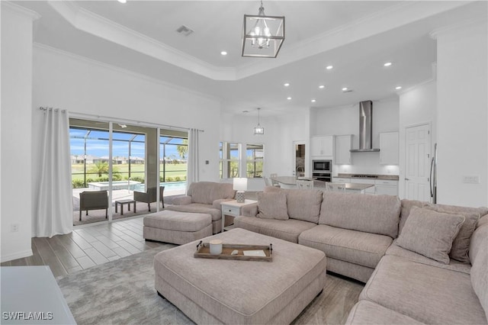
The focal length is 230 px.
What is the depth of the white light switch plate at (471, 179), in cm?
314.8
